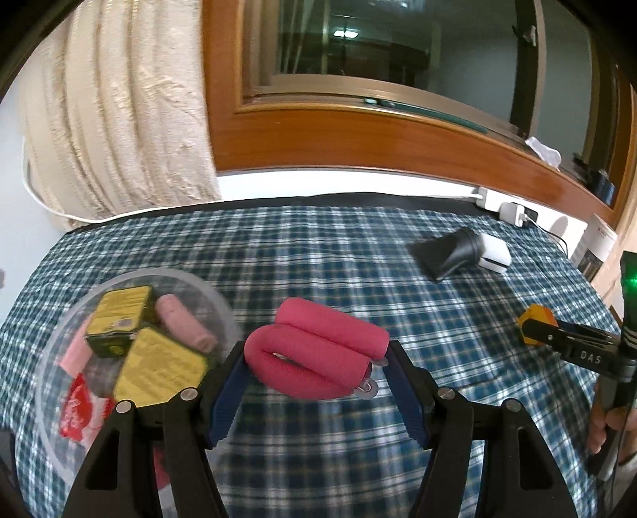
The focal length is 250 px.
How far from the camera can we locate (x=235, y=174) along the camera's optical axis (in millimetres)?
375

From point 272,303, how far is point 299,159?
0.26 meters

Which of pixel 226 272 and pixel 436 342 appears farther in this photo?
pixel 226 272

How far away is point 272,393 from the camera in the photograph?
6.39 inches

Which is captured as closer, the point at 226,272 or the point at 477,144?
the point at 226,272

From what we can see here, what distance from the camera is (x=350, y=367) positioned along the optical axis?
92 millimetres

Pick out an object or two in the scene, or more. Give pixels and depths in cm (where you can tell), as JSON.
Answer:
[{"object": "pink foam roll", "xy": [315, 353], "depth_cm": 9.5}, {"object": "cream curtain", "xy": [120, 120]}, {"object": "clear bowl", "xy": [52, 434]}]

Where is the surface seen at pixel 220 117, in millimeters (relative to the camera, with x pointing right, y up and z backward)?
(-154, 252, -295)

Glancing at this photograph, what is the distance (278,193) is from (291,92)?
199mm

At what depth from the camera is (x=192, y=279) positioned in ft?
0.66

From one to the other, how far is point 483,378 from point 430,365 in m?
0.06

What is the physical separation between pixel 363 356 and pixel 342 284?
15.7 centimetres

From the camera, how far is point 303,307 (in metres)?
0.11

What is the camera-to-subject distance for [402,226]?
0.35 metres

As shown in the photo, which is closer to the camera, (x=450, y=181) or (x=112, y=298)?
(x=112, y=298)

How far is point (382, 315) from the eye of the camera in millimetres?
223

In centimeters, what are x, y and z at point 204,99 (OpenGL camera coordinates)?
(-17.4, 27.0, -26.3)

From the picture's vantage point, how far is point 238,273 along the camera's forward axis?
258 mm
